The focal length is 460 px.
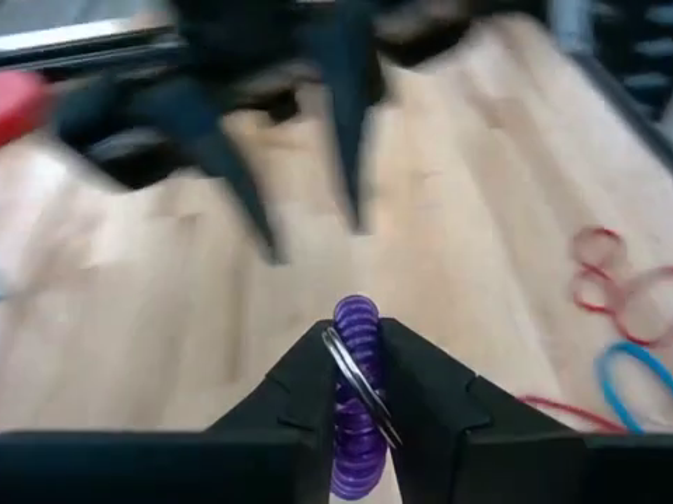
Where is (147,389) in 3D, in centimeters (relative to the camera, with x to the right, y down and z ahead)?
(-11.5, 8.4, 26.9)

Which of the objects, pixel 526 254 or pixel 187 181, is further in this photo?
pixel 187 181

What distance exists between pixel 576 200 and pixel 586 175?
0.101ft

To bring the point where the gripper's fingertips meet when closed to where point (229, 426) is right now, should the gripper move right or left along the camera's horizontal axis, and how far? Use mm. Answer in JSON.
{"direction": "left", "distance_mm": 19}

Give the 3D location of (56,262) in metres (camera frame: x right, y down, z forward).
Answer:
(-0.223, 0.008, 0.350)

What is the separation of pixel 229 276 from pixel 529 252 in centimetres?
20.8

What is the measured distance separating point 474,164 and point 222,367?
0.833 feet

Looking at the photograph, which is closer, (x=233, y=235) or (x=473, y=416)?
(x=473, y=416)

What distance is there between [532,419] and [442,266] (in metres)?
0.252

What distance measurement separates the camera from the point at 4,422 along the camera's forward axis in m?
0.263

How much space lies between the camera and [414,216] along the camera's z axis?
1.132ft

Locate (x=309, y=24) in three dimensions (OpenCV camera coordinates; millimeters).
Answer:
(-10, -83, 166)

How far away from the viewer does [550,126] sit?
402mm

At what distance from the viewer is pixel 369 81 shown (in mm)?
184

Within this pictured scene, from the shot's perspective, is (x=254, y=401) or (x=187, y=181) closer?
(x=254, y=401)

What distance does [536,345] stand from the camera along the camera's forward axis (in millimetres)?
266

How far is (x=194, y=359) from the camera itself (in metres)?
0.280

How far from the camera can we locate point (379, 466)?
9.5 cm

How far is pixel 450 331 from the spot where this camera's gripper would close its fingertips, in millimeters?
182

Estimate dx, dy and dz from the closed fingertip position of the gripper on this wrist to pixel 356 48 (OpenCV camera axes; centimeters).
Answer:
(0.2, -9.5, 5.7)

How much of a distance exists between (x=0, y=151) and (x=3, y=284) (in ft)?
0.700

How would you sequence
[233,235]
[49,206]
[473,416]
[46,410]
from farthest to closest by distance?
[49,206] → [233,235] → [46,410] → [473,416]

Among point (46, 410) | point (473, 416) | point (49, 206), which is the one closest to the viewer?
point (473, 416)

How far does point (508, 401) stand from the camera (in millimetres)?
67

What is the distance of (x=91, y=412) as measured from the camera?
262mm

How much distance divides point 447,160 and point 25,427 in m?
0.357

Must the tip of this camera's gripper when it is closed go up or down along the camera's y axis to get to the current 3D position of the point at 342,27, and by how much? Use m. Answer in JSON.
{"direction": "up", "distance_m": 0.100}
